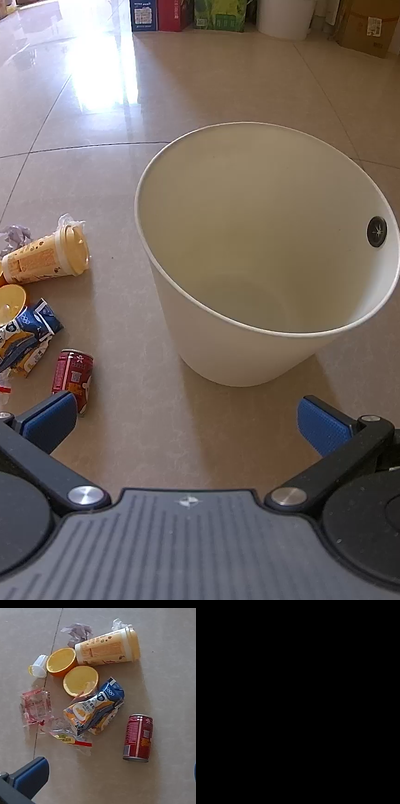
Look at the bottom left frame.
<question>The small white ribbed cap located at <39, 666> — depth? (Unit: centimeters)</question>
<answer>It's 49.0 cm away.</answer>
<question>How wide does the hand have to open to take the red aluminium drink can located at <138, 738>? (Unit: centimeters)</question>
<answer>That'd be about 5.0 cm.</answer>
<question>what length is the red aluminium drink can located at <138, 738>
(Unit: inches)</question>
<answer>3.6 in, roughly.</answer>
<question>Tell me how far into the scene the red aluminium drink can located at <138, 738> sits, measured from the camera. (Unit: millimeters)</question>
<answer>426 mm from the camera.</answer>
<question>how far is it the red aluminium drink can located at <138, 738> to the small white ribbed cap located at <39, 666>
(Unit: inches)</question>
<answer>Just about 10.7 in.</answer>
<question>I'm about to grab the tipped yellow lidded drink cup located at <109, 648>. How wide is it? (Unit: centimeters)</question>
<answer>Approximately 6.4 cm.</answer>
